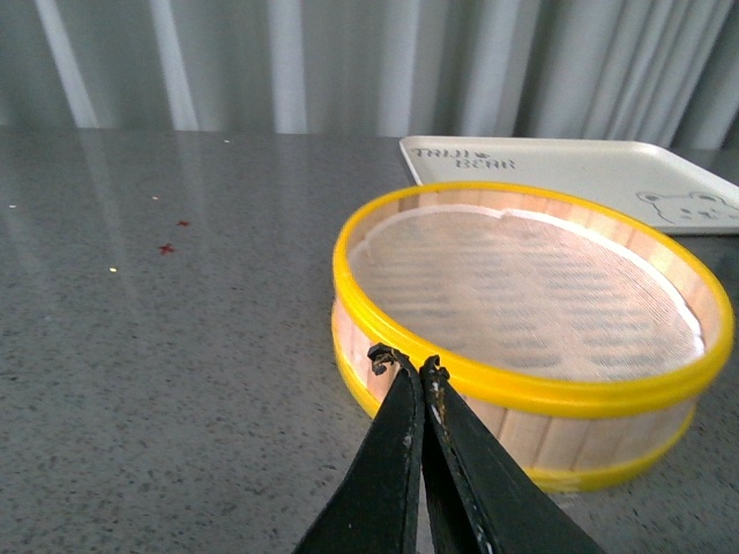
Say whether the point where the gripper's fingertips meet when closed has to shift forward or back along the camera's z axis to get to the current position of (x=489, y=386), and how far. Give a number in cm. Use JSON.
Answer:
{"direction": "forward", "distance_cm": 8.6}

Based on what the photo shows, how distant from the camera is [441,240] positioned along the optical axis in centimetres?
35.6

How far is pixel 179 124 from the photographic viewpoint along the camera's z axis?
0.663 metres

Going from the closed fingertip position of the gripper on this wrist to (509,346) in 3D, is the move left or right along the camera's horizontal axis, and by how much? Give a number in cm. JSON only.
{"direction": "right", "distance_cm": 7.1}

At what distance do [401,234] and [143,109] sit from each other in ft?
1.715

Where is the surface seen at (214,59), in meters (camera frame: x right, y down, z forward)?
(-0.211, -0.308, 0.627)

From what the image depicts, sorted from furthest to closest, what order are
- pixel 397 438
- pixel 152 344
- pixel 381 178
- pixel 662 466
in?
pixel 381 178
pixel 152 344
pixel 662 466
pixel 397 438

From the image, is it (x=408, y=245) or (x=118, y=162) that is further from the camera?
(x=118, y=162)

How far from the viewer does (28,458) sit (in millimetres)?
218

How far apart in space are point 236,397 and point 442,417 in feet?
0.653

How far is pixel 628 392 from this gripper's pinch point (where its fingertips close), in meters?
0.128

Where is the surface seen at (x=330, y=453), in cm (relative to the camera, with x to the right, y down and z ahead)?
(-1.8, 8.4, 22.7)

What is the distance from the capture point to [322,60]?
24.94 inches

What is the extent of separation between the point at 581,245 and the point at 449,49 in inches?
16.75

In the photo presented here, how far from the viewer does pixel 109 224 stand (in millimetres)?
422

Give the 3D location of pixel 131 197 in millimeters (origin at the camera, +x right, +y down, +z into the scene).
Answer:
(-247, -89, 476)

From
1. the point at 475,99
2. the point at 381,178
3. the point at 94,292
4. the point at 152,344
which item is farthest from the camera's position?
the point at 475,99

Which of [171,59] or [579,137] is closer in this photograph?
[171,59]

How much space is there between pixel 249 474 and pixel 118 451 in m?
0.067

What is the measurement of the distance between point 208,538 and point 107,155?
0.553 meters

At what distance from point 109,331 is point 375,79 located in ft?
1.710

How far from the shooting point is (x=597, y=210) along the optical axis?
334 millimetres

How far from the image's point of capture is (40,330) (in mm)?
295

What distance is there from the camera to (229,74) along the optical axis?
645 mm

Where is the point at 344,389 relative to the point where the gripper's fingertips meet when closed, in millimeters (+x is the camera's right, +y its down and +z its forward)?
(-22, 39, 161)

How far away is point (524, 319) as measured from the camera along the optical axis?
28.0cm

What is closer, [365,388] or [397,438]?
[397,438]
